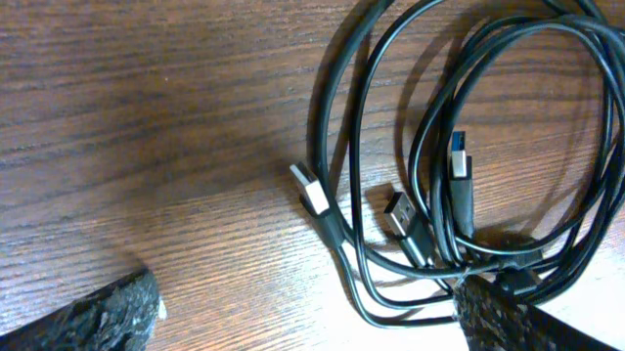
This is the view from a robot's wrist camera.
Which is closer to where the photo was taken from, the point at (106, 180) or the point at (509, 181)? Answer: I'd say the point at (106, 180).
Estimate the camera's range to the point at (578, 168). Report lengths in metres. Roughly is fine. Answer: Somewhere near 0.17 m.
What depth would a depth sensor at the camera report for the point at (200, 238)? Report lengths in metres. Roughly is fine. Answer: The depth is 0.10 m.
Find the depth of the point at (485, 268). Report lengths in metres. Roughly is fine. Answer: I'd estimate 0.14 m.
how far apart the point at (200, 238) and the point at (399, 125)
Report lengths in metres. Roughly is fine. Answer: Approximately 0.08 m.
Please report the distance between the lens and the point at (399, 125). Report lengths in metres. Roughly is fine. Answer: Maybe 0.12 m.
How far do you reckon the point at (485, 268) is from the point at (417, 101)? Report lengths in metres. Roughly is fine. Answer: About 0.08 m, straight-line.
